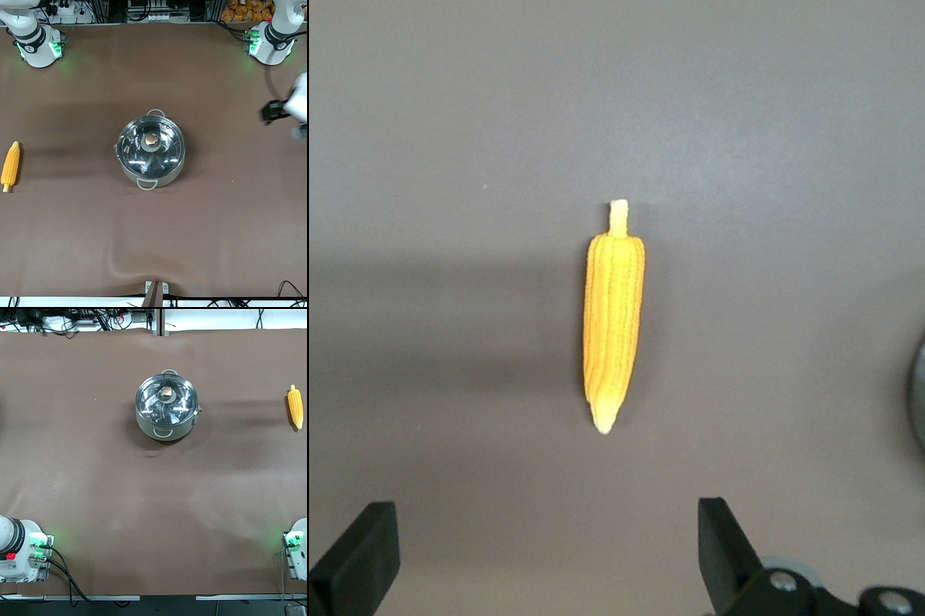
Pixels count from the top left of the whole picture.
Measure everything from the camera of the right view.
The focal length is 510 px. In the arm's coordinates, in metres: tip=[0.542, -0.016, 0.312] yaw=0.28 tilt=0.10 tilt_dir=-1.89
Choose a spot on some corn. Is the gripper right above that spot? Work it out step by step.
Corn: pixel (613, 310)
Spot straight below the gripper: (584, 326)
Gap right in the picture ≈ 0.025 m
Gap up in the picture ≈ 0.017 m
Picture right, in the arm's axes = (cos(yaw), sin(yaw)) = (cos(0.28), sin(0.28)) = (0.961, 0.276)
Picture up, in the arm's axes = (-sin(yaw), cos(yaw)) = (-0.276, 0.961)
Move = gap right × picture right + gap up × picture up = 0.025 × (0.961, 0.276) + 0.017 × (-0.276, 0.961) = (0.019, 0.023) m
Goal = tip + move = (0.542, -0.016) + (0.019, 0.023) = (0.561, 0.007) m
Length of the move = √(0.019² + 0.023²) = 0.030 m
Lined up (within 0.02 m)? 0.030 ≥ 0.02, so no
